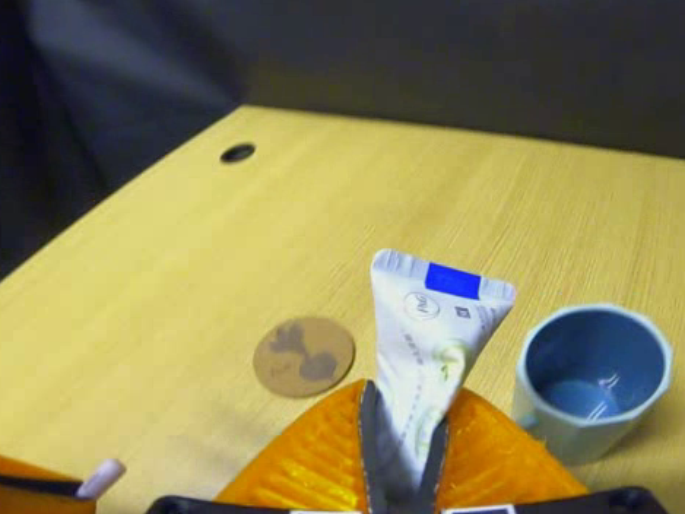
Looking at the cup near (593, 376) and the toothpaste tube near (428, 335), what sits nearer the lens is the toothpaste tube.
The straight-line distance between the cup near (593, 376) and the coaster near (303, 355) is 20.4 cm.
Comparing the coaster near (303, 355) with the spot at pixel (317, 267), the object at greater depth is the spot at pixel (317, 267).
The distance from the camera to the spot at pixel (655, 340) comes out to 19.8 cm.
The camera is separated from the spot at pixel (584, 116) by 42.7 cm.
